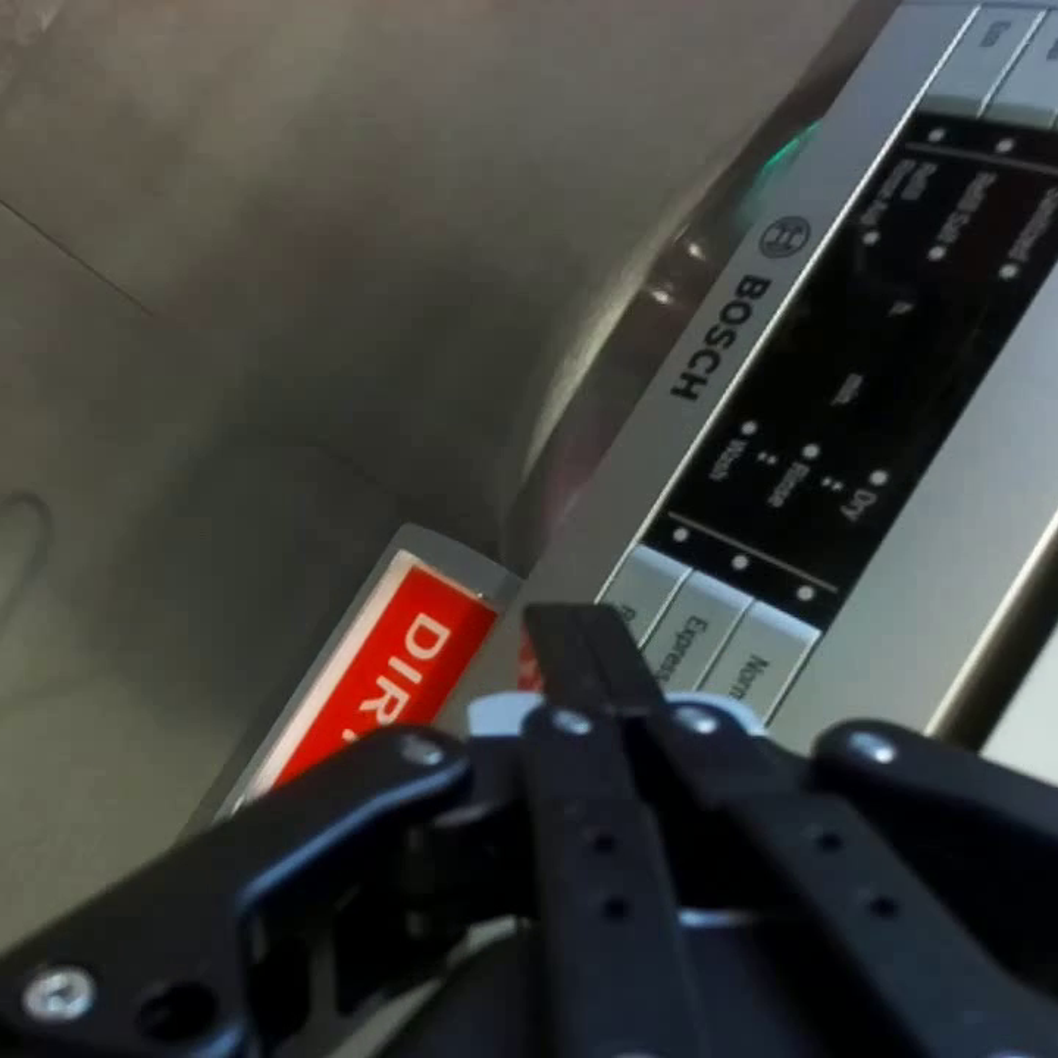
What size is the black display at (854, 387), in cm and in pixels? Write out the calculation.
Actual size ≈ 12.1 cm
Opposite edges: (732, 583), (1016, 130)
Size in pixels = √((1016 - 732)² + (583 - 130)²) = 535 px
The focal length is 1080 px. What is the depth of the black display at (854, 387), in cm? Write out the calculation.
Depth = focal length · actual size / size in pixels = 1080 · 12.1 / 535 = 24.4 cm
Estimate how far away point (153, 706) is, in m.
0.34
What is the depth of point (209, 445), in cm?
38.8
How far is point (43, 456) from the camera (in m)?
0.46
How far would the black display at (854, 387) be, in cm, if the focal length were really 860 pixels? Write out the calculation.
Depth = focal length · actual size / size in pixels = 860 · 12.1 / 535 = 19.5 cm
